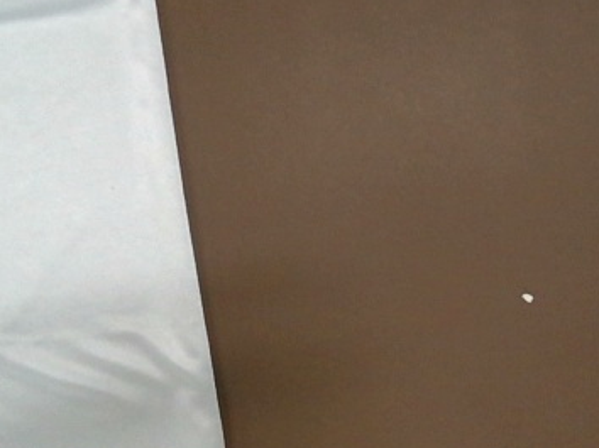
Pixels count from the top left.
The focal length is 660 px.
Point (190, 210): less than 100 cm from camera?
Yep.
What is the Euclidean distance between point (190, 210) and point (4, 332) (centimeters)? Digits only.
20.7
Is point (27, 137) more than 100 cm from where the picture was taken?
Nope.
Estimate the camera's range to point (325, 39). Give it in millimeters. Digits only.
596
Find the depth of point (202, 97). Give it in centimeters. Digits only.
60.3
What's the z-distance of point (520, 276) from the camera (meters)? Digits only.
0.607
